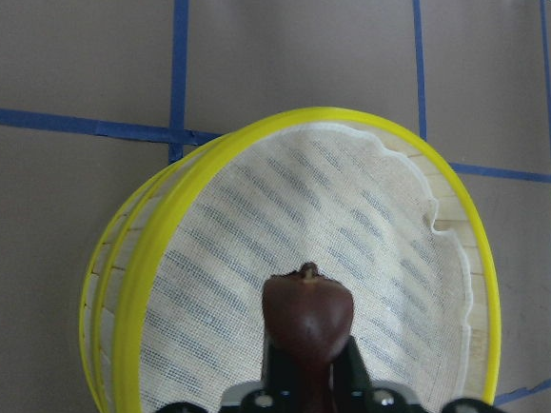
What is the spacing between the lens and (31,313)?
24.5 centimetres

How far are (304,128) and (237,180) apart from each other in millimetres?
44

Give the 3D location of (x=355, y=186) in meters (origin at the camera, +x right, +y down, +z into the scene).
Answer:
(0.046, -0.012, 0.253)

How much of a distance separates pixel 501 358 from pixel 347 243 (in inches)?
12.36

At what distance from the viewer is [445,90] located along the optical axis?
17.24 inches

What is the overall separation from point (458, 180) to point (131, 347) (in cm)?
20.2

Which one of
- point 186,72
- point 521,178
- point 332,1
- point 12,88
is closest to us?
point 12,88

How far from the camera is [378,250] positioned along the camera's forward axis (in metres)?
0.263

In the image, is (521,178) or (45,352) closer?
(45,352)

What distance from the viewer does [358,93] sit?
1.240ft

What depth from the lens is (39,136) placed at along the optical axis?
25.2 cm

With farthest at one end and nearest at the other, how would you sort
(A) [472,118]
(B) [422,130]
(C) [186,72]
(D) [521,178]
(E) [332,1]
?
(D) [521,178], (A) [472,118], (B) [422,130], (E) [332,1], (C) [186,72]

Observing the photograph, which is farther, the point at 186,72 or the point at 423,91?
the point at 423,91

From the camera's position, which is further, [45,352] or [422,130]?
[422,130]

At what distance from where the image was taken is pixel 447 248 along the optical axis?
0.276 m

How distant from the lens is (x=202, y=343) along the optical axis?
204 millimetres

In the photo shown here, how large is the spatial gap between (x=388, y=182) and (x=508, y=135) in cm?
30.6

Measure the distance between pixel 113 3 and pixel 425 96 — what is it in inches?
11.31

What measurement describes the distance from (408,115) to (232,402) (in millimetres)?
348

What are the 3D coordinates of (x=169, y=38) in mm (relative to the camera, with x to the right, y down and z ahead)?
(-71, -113, 295)

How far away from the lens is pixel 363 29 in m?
0.386

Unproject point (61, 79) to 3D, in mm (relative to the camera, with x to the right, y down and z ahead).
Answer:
(-126, -75, 260)

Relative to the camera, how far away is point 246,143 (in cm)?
19.9
